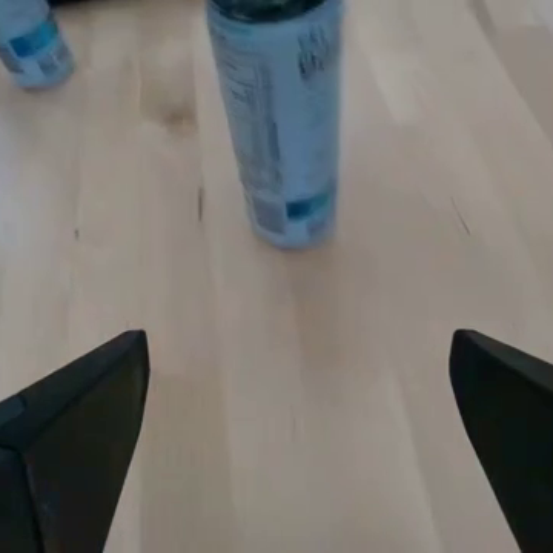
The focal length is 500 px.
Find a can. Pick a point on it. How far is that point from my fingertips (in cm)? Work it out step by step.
Where the fingertips would meet: at (301, 360), depth ≈ 10.9 cm
Can: at (278, 54), depth ≈ 20.0 cm
Ahead = object depth - fingertip depth = 20.0 - 10.9 = 9.1 cm
Right of the fingertips ≈ 0.0 cm
Down from the fingertips ≈ -10.7 cm
Total distance = sqrt(ahead^2 + right^2 + down^2) = sqrt(9.1^2 + 0.0^2 + (-10.7)^2) = 14.0 cm
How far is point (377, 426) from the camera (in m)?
0.26
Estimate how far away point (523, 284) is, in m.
0.28
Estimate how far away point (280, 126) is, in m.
0.23
